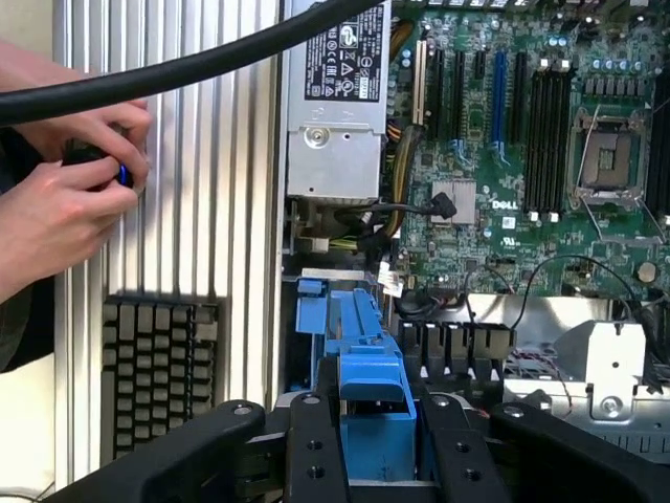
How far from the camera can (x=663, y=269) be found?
1.408 feet

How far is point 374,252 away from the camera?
384 millimetres

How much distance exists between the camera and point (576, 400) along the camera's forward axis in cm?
35.7

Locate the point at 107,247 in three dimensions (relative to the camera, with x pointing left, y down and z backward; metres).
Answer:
(0.259, -0.009, -0.466)

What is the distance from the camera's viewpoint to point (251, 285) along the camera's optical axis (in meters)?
0.458

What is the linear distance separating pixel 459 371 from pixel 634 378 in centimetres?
15.2

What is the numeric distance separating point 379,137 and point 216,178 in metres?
0.239

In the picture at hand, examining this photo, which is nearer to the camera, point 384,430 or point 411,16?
point 384,430

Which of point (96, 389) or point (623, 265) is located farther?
point (96, 389)

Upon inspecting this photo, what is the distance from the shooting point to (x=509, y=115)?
0.420 m

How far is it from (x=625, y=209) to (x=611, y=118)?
0.094 m

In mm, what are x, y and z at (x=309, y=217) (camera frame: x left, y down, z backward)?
(20, -31, -334)

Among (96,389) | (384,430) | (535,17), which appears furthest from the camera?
(96,389)

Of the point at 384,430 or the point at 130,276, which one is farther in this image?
the point at 130,276

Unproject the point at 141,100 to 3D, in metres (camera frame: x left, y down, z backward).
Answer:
(0.203, -0.164, -0.430)

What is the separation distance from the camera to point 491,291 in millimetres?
434

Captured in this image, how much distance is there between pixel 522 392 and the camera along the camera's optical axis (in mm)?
356

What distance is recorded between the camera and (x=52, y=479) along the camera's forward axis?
49.8 cm

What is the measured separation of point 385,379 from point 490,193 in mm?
360

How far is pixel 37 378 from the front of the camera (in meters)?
0.483

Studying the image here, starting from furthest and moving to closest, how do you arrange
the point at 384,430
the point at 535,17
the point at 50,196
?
1. the point at 535,17
2. the point at 50,196
3. the point at 384,430

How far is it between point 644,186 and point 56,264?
58.0 centimetres

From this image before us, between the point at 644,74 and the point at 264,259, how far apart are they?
437 mm
